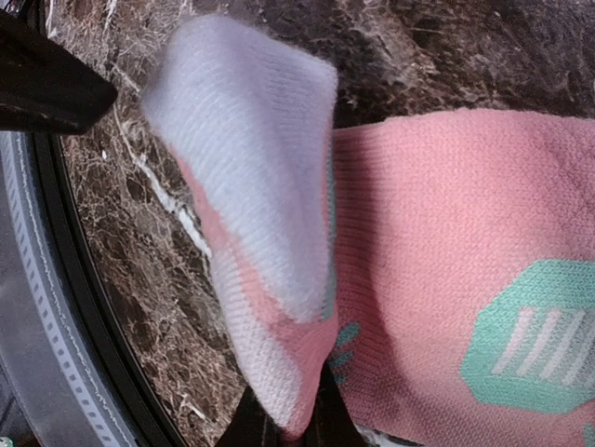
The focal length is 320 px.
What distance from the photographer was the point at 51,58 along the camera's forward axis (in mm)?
43

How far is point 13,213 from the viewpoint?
0.688 ft

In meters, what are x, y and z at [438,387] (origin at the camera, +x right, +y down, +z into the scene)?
(0.040, 0.043, 0.070)

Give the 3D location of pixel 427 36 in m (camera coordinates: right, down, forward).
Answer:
(0.039, -0.052, 0.073)

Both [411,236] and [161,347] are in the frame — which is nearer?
[411,236]

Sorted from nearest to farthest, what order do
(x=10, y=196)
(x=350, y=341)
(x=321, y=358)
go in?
(x=321, y=358) → (x=350, y=341) → (x=10, y=196)

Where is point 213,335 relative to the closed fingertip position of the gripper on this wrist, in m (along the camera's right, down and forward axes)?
(-0.030, -0.008, 0.024)

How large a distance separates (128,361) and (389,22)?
19.2 cm

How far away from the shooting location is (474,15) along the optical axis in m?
0.066

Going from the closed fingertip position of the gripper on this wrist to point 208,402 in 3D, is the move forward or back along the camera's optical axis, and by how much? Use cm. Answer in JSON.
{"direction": "forward", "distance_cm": 3.1}

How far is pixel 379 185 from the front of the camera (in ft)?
0.248

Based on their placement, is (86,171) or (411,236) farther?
(86,171)

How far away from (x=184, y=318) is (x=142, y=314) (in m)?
0.029

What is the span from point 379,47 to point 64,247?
0.202 m

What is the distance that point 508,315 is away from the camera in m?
0.061

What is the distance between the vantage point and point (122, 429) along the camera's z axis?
0.163 meters

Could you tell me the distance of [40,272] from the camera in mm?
187

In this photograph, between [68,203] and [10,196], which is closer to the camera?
[68,203]

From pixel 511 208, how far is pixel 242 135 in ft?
0.198

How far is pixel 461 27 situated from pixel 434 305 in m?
0.076

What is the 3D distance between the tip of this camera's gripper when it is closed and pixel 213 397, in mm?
51

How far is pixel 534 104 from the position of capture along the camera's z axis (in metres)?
0.063

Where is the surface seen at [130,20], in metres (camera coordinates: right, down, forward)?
(-0.080, -0.102, 0.124)

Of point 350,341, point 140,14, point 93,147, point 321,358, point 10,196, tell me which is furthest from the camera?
point 10,196

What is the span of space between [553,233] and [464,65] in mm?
49

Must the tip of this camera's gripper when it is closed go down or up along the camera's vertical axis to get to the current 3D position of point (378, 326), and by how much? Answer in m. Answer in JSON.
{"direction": "up", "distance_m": 0.025}

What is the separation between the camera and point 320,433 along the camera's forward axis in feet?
0.182
